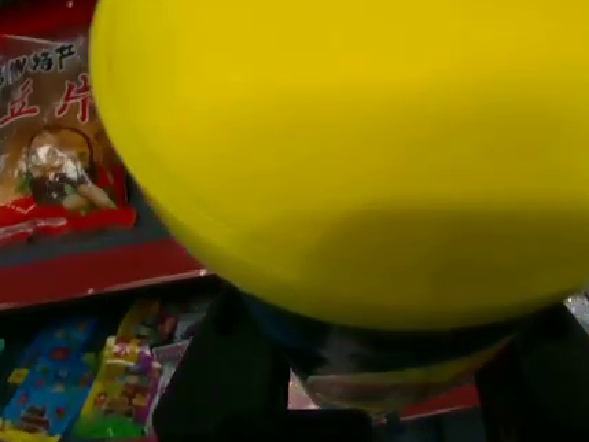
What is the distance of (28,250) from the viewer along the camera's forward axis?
1.462ft

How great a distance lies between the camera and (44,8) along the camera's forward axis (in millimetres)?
492

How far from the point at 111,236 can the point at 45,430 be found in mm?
544

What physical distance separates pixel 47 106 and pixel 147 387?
0.498 m

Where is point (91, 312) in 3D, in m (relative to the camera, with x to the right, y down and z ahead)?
(-0.389, 0.177, 0.910)

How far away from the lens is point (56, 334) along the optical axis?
88.5cm

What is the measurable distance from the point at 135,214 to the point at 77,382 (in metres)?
0.533

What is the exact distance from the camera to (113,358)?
819 mm

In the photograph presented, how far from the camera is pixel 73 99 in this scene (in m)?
0.454

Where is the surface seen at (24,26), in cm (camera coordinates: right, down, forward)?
(-27.6, -20.0, 48.9)

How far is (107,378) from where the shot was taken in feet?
2.613

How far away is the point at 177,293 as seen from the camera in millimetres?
908

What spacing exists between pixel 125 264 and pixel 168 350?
413 millimetres

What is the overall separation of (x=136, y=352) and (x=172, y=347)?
0.074 meters

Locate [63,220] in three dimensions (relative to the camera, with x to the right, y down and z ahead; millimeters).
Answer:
(-213, -1, 441)

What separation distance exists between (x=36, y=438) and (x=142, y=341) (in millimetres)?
217

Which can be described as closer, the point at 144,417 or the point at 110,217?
the point at 110,217

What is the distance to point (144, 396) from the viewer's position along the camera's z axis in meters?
0.759

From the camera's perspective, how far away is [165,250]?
0.413m
